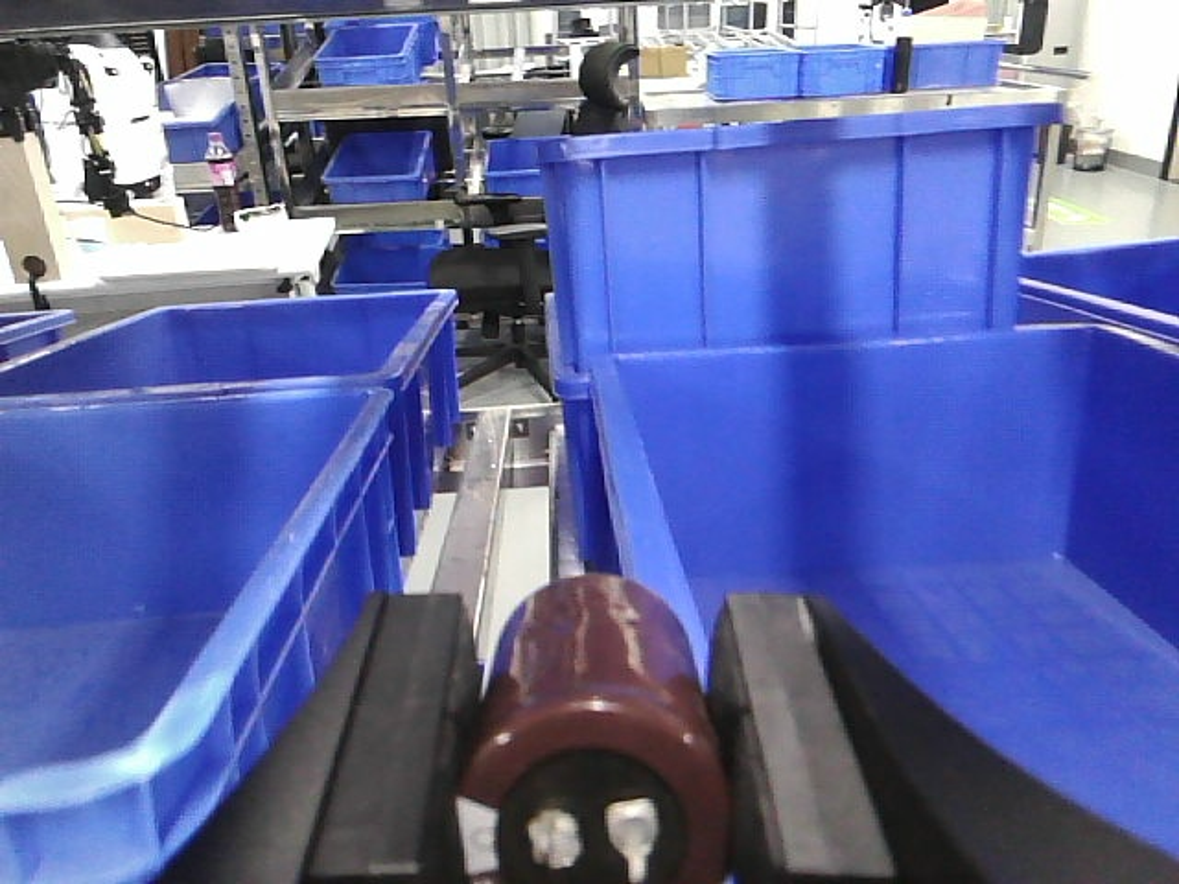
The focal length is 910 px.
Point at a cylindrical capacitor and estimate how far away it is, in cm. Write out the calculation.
Pixel: (595, 717)
Edge pixels: (478, 728), (713, 728)
Size in pixels = 713 - 478 = 235 px
Physical size ≈ 2.3 cm
Distance = focal length × physical size / size in pixels = 910 × 2.3 / 235 = 8.9 cm
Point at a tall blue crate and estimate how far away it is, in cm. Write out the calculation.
Pixel: (793, 221)
Edge pixels: (552, 258), (1023, 209)
Size in pixels = √((1023 - 552)² + (258 - 209)²) = 474 px
Physical size ≈ 32.7 cm
Distance = focal length × physical size / size in pixels = 910 × 32.7 / 474 = 62.8 cm
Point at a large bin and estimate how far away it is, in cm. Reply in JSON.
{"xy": [887, 535], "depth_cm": 62.1}
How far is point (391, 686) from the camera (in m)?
0.10
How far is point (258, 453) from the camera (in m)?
0.63
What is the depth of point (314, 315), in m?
1.05
